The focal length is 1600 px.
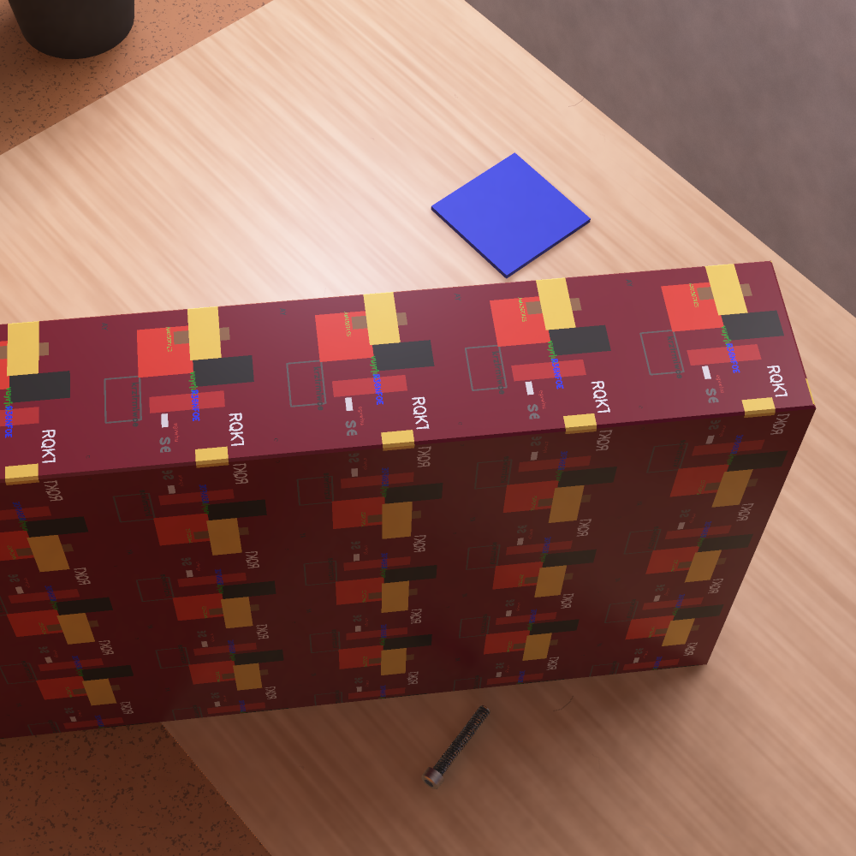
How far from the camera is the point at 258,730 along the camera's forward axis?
614mm

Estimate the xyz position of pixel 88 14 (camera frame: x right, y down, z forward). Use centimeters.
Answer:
(-16.4, -20.0, 77.5)

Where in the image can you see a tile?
(510, 215)

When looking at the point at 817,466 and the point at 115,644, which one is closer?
the point at 115,644

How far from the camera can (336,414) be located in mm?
469

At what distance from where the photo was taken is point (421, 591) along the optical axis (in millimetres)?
547

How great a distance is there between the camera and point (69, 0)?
0.763 m

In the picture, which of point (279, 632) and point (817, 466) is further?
point (817, 466)

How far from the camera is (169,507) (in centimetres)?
47.8

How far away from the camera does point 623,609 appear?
57.9 centimetres

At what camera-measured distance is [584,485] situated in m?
0.498

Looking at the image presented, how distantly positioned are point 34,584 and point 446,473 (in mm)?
138

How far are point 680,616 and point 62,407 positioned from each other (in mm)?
246

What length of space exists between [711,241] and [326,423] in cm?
33.6

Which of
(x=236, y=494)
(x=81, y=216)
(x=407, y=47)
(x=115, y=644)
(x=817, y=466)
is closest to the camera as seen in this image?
(x=236, y=494)

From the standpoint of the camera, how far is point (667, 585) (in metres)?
0.567

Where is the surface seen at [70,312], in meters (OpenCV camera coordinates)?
(-0.160, -0.052, 0.717)

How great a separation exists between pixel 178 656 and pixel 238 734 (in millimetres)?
61
